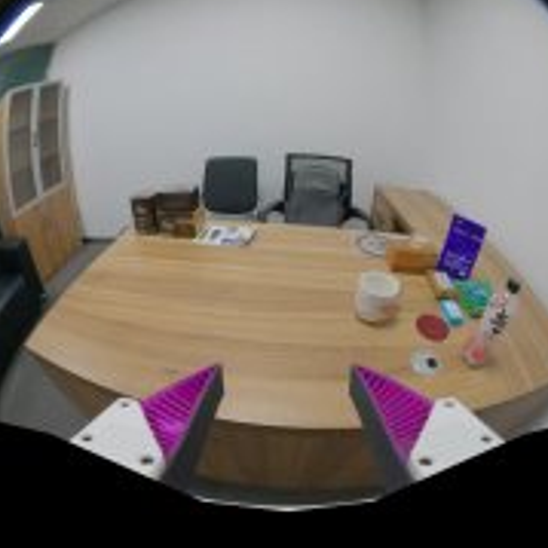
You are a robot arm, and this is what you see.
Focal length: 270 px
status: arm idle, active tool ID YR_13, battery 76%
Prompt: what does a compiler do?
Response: translates source code into machine code or another lower-level form

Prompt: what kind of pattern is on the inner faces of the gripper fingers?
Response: parallel ridges or stripes

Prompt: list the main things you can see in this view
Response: A wooden table with a mug, a bottle, a purple package, dark boxes and other small items, plus two chairs, a cabinet and the gripper fingers.

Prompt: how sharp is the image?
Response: a bit blurry, low resolution

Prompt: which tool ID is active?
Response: YR_13

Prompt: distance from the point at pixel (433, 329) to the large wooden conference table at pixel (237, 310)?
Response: 45.9 cm

